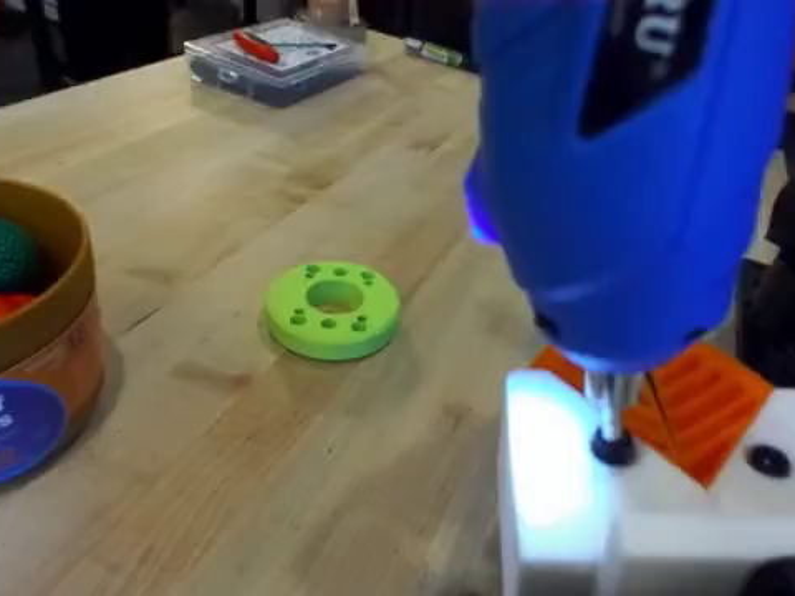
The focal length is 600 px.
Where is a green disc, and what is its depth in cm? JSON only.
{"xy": [333, 303], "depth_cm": 42.4}
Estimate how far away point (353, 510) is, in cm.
30.5
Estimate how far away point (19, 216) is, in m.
0.310
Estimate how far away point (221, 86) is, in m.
0.697
